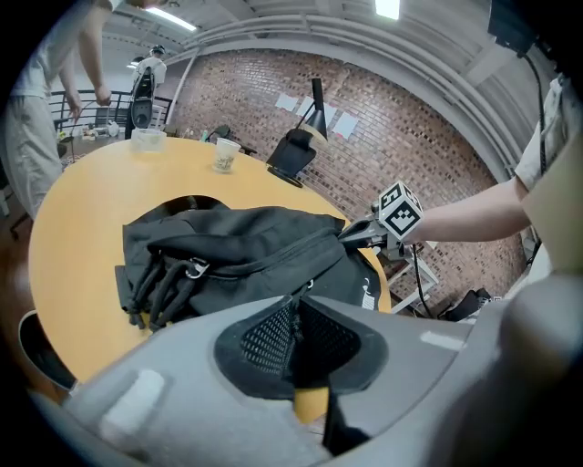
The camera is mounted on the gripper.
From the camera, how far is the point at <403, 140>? about 1.158 meters
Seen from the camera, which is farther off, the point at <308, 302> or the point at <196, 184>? the point at <196, 184>
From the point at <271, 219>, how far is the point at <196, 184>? about 0.205 meters
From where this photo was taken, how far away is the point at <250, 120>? about 1.728 meters
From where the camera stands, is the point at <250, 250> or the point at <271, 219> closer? the point at <250, 250>
